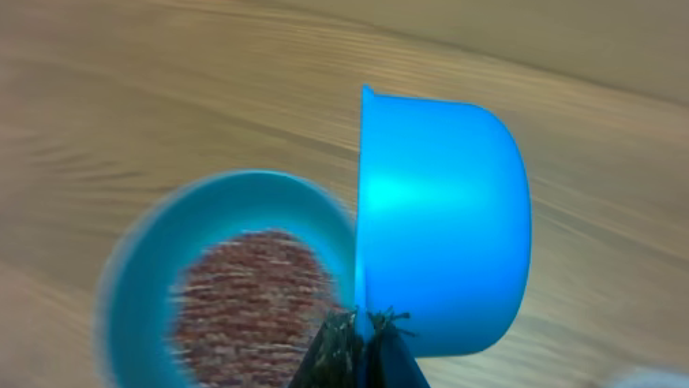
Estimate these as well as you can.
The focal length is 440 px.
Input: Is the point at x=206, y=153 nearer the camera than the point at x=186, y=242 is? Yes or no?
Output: no
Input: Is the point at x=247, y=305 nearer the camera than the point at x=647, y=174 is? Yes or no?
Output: yes
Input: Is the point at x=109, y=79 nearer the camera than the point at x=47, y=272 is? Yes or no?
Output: no
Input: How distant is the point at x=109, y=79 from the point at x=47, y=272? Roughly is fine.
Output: approx. 22 cm
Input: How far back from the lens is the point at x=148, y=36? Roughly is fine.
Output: approx. 53 cm
